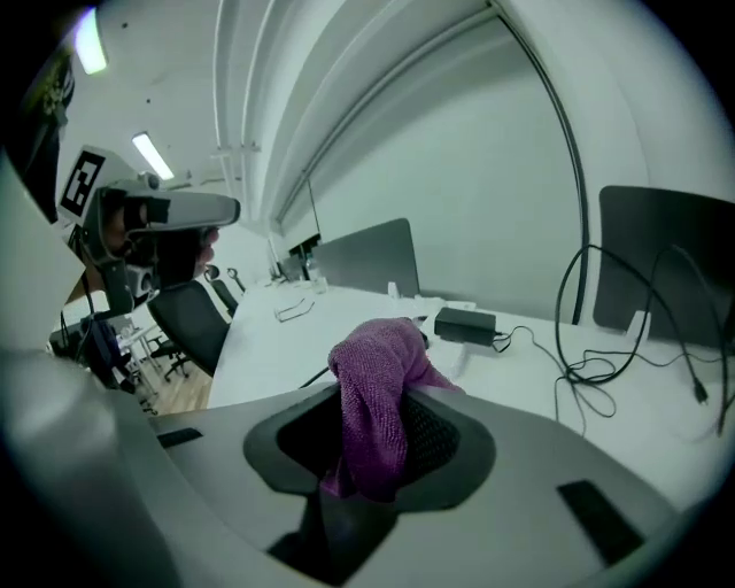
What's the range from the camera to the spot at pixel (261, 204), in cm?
around 219.4 centimetres
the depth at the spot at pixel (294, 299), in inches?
around 35.1 inches
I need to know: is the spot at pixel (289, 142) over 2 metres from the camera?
no
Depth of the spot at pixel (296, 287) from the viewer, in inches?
around 47.8 inches
